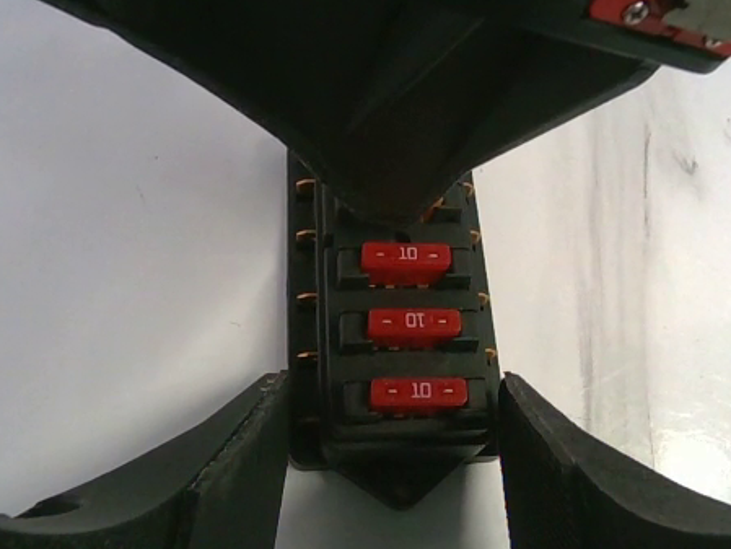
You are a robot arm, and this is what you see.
Can you tell how far the point at (26, 437) is from the camera? (in inches)
Answer: Maybe 6.1 inches.
Which of the point at (155, 541) and the point at (80, 261) is at the front, depth-wise?
Answer: Should be the point at (155, 541).
Depth reading at the point at (285, 225)? (in inches)
Answer: Roughly 7.3 inches.
Are the camera and the point at (106, 233) separated by more than 20 inches?
Answer: no
How much farther away does the point at (31, 144) sit than the point at (202, 46)? (in inches)
Answer: The point at (31, 144) is farther by 3.8 inches.
Estimate the distance that separates the point at (80, 261) and the point at (285, 225). (in inches)
Answer: About 2.2 inches.
